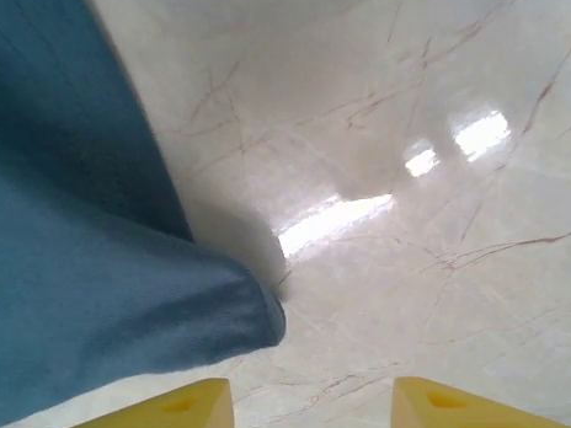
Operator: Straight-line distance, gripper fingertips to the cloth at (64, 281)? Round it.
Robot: approx. 8 centimetres
